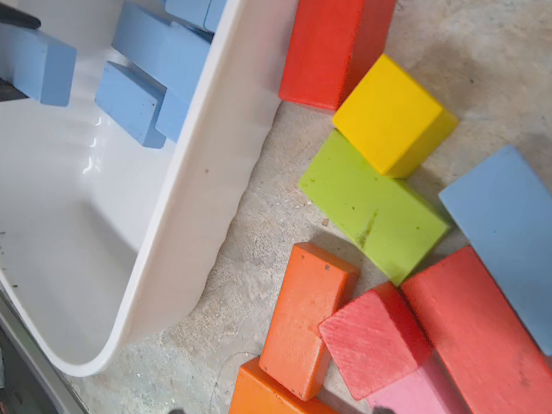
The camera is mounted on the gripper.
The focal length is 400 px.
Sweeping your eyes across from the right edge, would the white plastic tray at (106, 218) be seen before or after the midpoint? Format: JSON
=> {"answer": "after"}
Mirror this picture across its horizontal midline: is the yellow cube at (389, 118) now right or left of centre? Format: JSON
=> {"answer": "right"}
